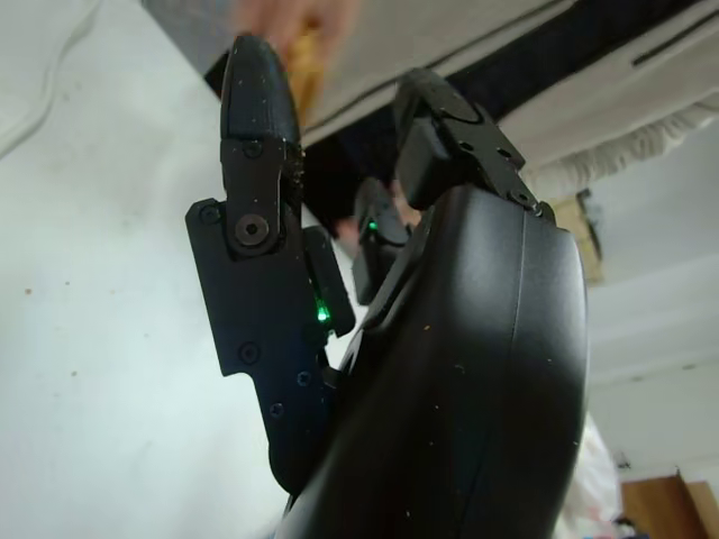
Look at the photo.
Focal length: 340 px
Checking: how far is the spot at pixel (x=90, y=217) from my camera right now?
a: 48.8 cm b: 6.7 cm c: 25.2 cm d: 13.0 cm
c: 25.2 cm
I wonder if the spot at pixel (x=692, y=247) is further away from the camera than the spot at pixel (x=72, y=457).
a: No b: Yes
b: Yes
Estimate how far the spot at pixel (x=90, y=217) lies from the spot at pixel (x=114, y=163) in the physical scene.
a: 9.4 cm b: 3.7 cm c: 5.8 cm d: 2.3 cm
c: 5.8 cm
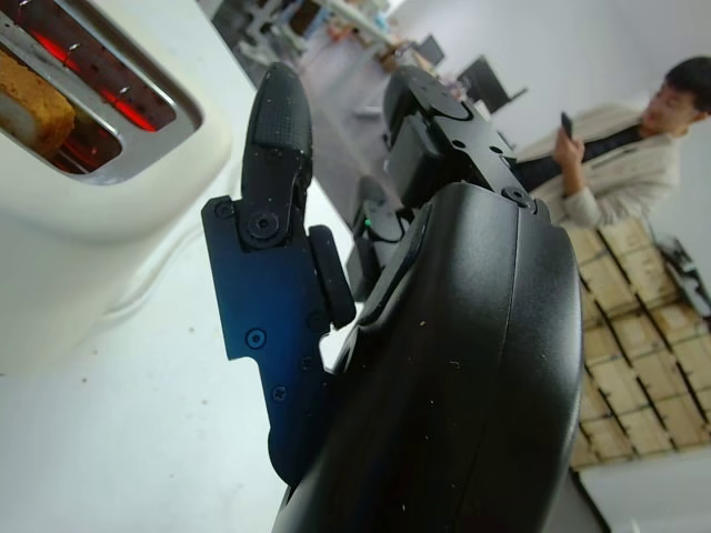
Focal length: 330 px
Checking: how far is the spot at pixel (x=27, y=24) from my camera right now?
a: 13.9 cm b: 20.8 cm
a: 13.9 cm
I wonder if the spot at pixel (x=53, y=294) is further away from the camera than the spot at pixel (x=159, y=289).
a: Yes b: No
b: No
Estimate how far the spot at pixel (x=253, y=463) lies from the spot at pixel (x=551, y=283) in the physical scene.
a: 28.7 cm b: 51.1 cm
a: 28.7 cm
